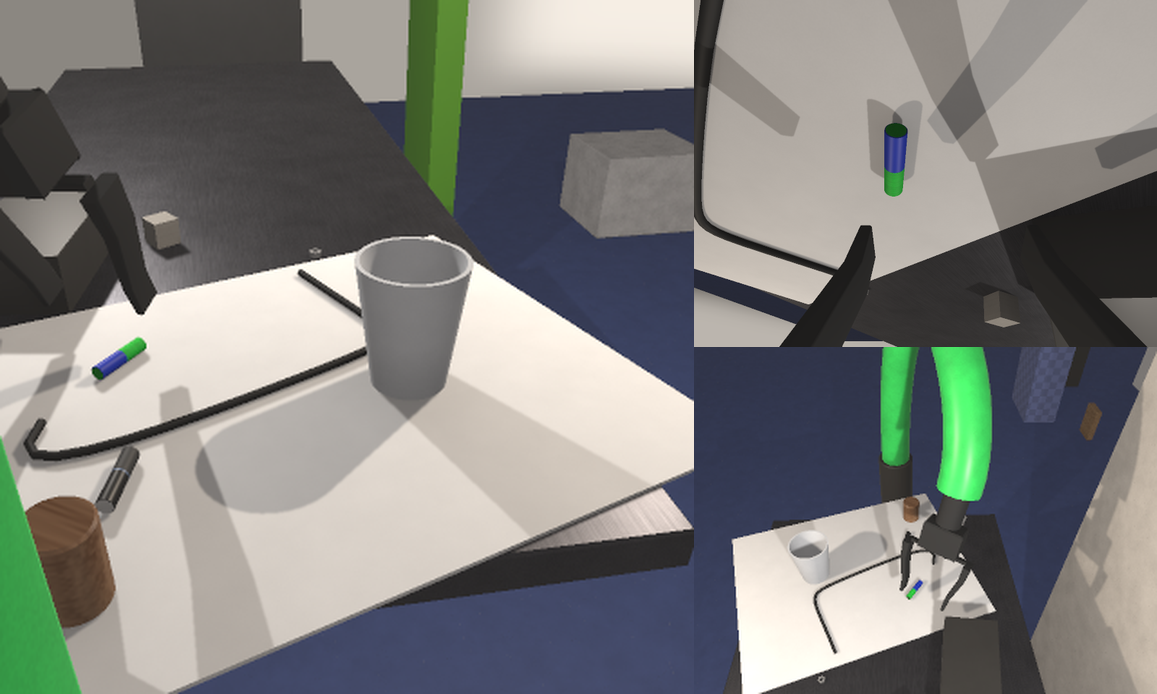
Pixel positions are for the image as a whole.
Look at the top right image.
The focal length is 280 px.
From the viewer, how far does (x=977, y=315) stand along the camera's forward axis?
1.129 feet

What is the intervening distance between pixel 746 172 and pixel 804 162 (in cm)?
4.3

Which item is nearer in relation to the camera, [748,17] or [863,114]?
[748,17]

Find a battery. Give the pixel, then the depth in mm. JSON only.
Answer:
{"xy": [894, 157], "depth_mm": 131}

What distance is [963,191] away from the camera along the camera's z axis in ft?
0.528

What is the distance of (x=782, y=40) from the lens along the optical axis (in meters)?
0.105

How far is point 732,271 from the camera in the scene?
1.007ft

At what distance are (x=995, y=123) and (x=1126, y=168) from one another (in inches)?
2.77

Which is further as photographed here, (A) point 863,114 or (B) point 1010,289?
(B) point 1010,289

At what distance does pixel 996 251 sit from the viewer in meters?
0.217

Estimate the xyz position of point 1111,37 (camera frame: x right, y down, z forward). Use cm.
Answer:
(6.2, -4.5, 9.2)

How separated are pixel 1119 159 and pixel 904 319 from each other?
14.06 inches

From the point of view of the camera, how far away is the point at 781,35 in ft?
0.340

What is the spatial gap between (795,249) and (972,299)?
0.189 metres

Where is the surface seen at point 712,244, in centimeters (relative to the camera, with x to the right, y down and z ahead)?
(-19.7, 6.6, 25.7)

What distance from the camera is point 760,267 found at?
0.945 feet

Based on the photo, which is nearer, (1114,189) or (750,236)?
(1114,189)

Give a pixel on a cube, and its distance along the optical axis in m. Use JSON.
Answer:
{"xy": [1001, 309], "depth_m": 0.265}

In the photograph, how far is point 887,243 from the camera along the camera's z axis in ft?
0.719
